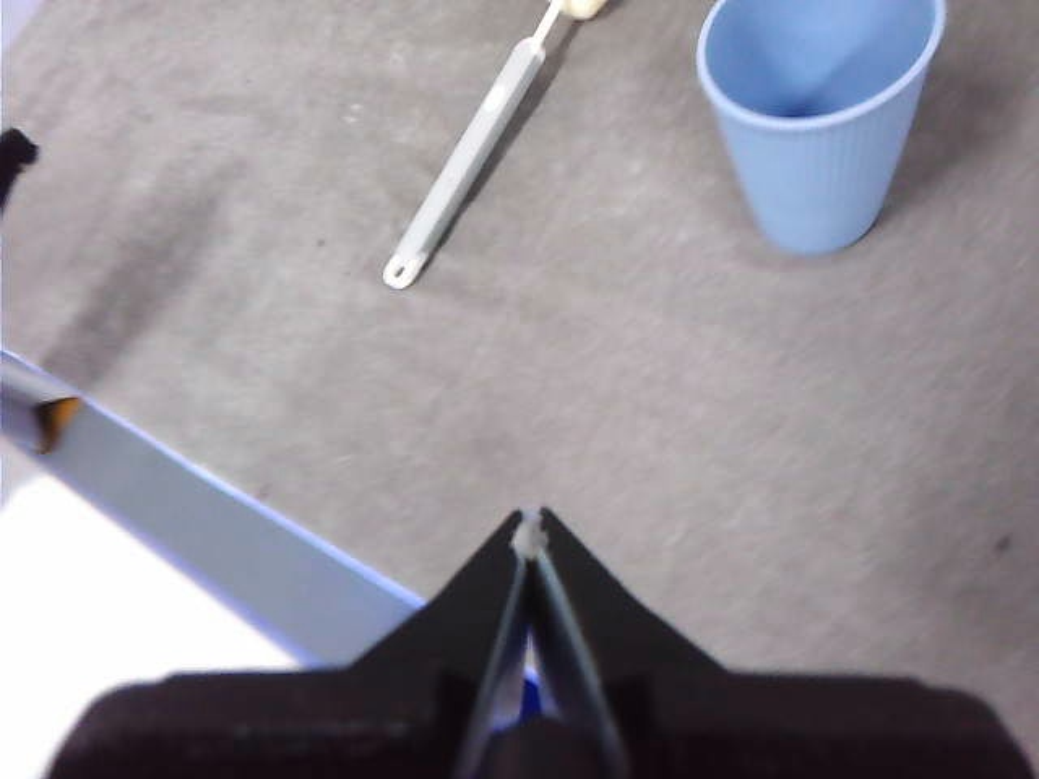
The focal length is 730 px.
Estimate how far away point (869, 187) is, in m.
0.30
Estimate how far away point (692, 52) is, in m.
0.41
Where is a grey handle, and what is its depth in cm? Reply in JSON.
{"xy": [434, 215], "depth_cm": 41.7}
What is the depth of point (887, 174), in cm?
29.9
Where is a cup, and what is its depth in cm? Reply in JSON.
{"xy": [814, 81], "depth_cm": 32.4}
